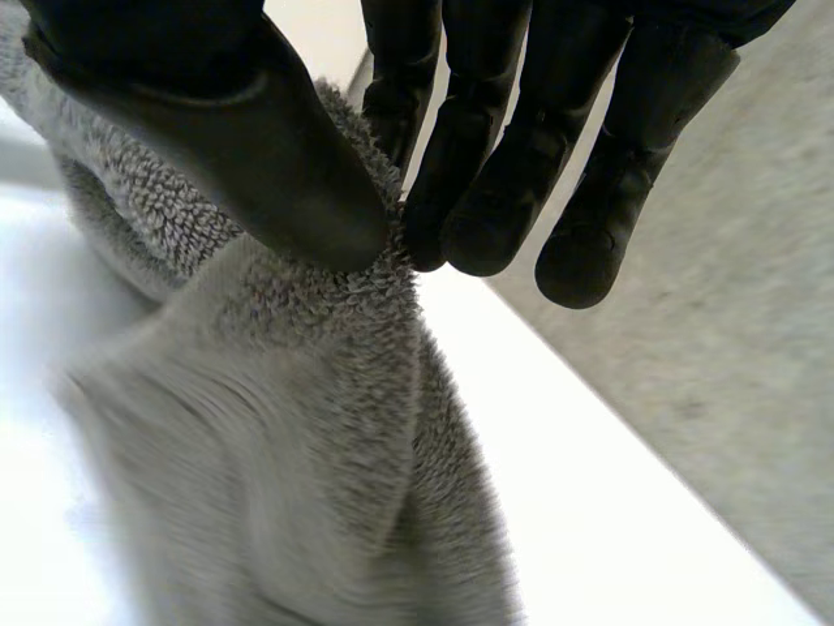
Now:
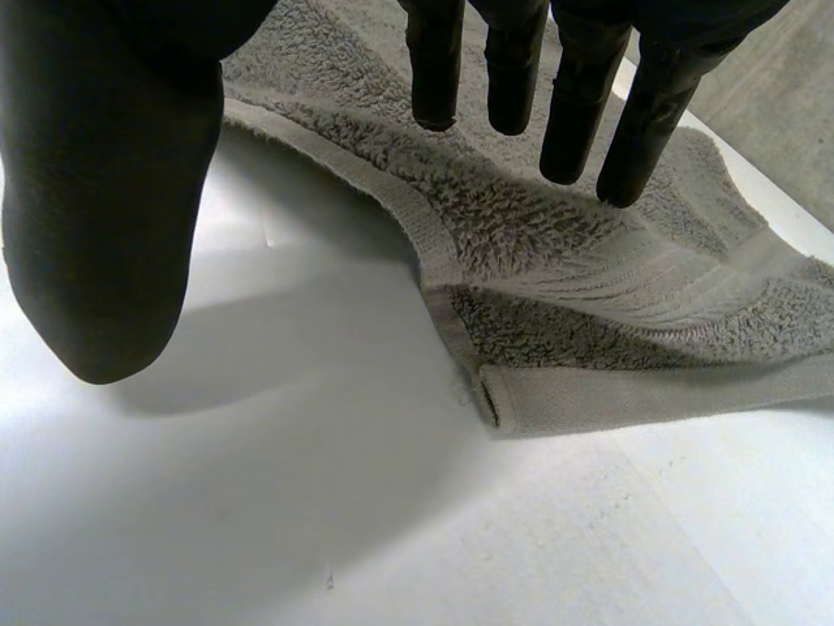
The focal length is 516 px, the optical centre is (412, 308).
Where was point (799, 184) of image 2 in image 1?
[607, 389]
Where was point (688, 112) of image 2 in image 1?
[522, 321]
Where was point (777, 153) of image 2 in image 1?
[589, 362]
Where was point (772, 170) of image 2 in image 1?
[587, 375]
